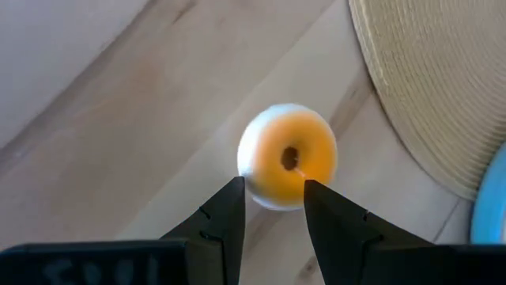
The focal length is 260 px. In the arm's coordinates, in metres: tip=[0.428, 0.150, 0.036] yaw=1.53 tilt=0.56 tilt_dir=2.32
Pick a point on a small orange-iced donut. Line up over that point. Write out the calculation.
Small orange-iced donut: pixel (286, 155)
Going straight down, the gripper lands at: (270, 187)
Offset right in the picture ~ 0.009 m
Offset up in the picture ~ 0.014 m
Picture right, in the arm's axes = (cos(yaw), sin(yaw)) = (cos(1.53), sin(1.53)) = (0.041, 0.999)
Picture up, in the arm's axes = (-sin(yaw), cos(yaw)) = (-0.999, 0.041)
Move = offset right * picture right + offset up * picture up = 0.009 * (0.041, 0.999) + 0.014 * (-0.999, 0.041) = (-0.014, 0.010) m
Target = tip + move = (0.428, 0.150) + (-0.014, 0.010) = (0.414, 0.160) m
Length of the move = sqrt((-0.014)**2 + 0.010**2) = 0.017 m
Lined up already (within 0.02 m)? 0.017 < 0.02, so yes
